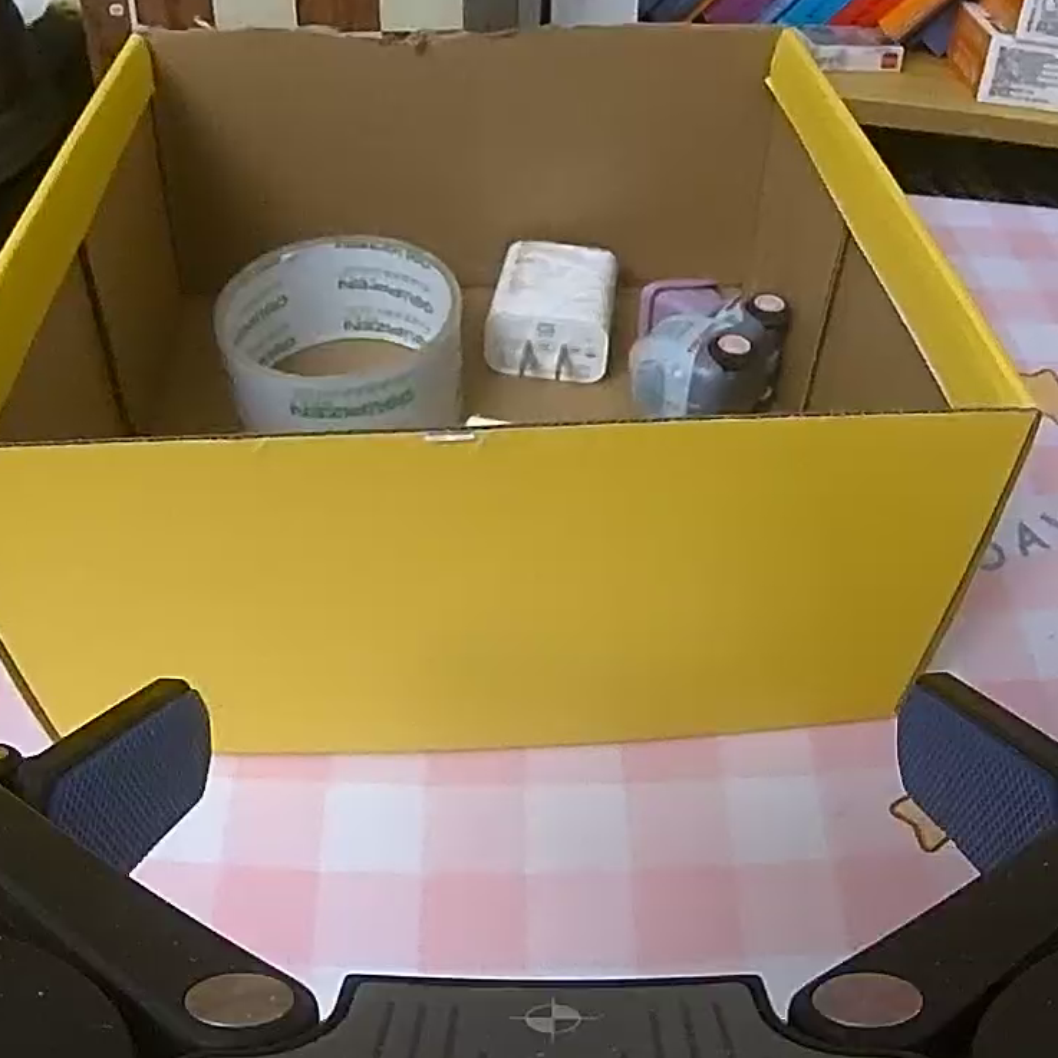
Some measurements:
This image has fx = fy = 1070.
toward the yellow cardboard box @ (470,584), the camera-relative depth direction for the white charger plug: closer
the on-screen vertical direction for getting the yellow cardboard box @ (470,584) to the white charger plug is up
